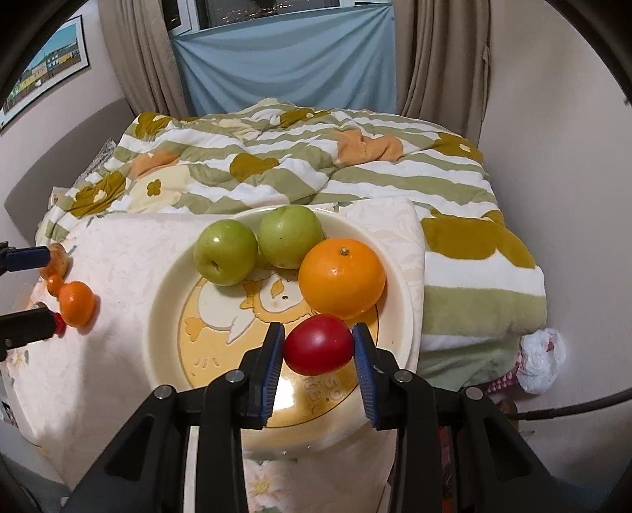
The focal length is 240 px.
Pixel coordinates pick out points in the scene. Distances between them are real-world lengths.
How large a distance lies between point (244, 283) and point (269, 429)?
4.78 inches

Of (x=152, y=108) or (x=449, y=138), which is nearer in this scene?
(x=449, y=138)

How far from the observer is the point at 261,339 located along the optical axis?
17.3cm

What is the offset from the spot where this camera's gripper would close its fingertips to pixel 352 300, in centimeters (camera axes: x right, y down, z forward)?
(2.2, -1.7, 1.9)

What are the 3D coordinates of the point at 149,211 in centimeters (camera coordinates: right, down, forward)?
(-52.8, -18.7, 62.3)

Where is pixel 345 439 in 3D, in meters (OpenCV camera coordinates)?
(0.019, 0.108, 0.127)

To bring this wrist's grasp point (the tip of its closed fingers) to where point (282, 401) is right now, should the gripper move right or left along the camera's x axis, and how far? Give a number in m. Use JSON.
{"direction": "left", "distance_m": 0.024}

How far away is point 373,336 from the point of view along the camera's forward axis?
0.162m

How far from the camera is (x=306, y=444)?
104 mm

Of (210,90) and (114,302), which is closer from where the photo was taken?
(114,302)

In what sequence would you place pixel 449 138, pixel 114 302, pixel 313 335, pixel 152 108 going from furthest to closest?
pixel 152 108
pixel 449 138
pixel 114 302
pixel 313 335

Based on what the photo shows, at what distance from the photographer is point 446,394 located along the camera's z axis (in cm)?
7.1

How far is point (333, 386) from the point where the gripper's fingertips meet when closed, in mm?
45

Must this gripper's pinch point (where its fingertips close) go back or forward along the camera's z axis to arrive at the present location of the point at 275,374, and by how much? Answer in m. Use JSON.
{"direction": "back", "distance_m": 0.037}

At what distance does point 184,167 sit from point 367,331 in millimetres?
802

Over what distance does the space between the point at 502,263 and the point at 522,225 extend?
1.571ft

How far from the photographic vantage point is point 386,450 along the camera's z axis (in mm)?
115

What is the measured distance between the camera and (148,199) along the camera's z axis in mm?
641

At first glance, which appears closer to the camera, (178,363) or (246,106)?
(178,363)

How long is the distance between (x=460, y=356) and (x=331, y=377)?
1.121ft

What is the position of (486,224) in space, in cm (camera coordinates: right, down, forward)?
(29.9, -8.0, 34.3)

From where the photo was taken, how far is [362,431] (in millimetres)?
127

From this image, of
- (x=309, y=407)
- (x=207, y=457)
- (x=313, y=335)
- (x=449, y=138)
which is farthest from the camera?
(x=449, y=138)

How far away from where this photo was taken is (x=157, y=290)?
0.172 meters

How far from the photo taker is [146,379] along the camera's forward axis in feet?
0.518

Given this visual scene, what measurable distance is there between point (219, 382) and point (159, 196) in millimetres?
791

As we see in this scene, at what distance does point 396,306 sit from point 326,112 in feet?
3.369
